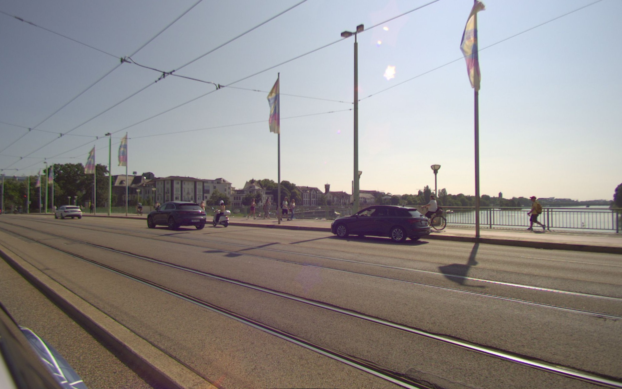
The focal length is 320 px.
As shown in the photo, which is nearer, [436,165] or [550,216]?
[550,216]

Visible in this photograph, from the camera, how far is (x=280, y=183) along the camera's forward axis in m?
21.5

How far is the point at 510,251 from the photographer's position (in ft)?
33.3

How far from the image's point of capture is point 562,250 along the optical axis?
10775 mm

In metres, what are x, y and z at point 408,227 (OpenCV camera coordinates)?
(3.84, 1.25, 12.19)

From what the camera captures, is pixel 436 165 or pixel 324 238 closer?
pixel 324 238

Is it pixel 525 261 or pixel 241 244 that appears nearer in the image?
pixel 525 261

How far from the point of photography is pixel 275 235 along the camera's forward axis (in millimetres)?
15236

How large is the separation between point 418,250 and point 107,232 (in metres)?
14.9

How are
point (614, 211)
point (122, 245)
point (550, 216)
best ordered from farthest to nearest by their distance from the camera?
point (550, 216), point (614, 211), point (122, 245)

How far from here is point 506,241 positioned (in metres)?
12.2

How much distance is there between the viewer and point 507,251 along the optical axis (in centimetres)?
1004

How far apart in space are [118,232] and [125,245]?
18.9 feet

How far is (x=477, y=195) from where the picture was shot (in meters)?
13.5

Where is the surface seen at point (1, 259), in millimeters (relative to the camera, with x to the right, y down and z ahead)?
(-8028, 1699, 8526)

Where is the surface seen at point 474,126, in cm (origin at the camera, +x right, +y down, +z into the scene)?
(707, -273, 1359)

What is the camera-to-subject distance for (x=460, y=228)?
55.3 ft

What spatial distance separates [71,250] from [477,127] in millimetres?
15377

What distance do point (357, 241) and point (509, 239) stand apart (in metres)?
5.67

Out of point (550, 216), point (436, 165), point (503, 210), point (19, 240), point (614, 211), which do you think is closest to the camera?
point (19, 240)

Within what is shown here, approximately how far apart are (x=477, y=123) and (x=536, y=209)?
545 cm

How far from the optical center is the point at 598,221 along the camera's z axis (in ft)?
47.1

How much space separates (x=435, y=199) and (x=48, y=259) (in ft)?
49.5
